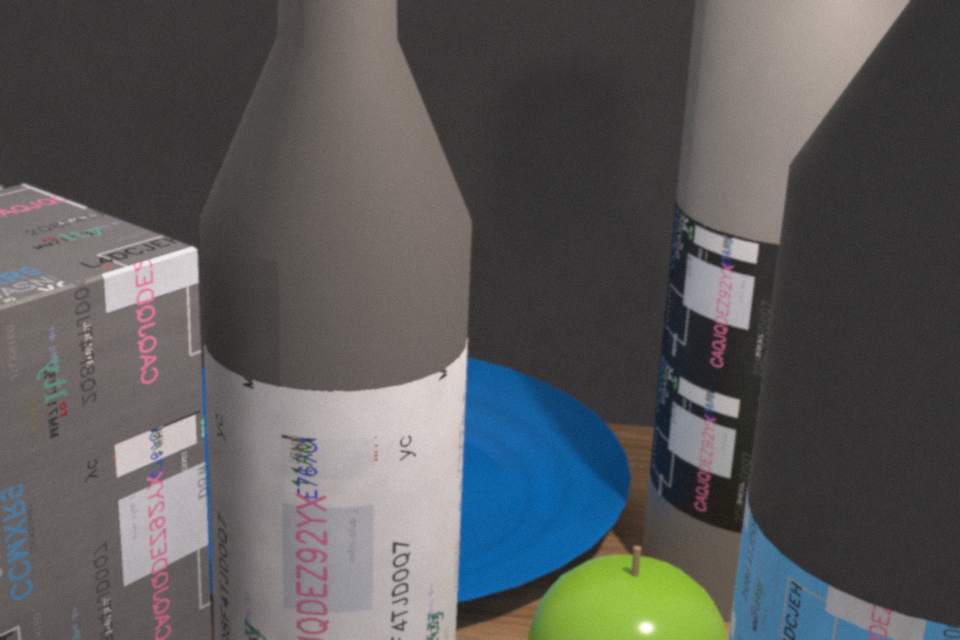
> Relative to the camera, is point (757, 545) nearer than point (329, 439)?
yes
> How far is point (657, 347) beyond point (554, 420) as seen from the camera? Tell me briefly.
37.2 cm farther.
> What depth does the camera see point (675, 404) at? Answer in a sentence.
I'd estimate 54.4 cm.
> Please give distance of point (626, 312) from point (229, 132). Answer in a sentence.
I'd say 31.2 cm.
